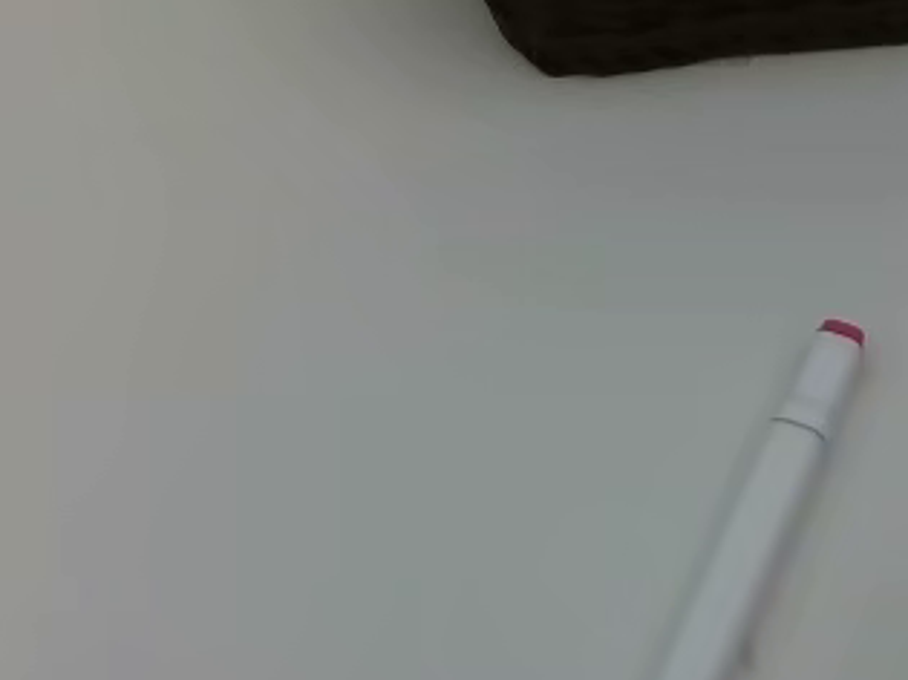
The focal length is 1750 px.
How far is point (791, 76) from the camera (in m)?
0.501
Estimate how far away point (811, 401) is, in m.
0.421
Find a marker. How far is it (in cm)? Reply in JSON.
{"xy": [733, 592], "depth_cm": 39.4}
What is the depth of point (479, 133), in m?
0.489
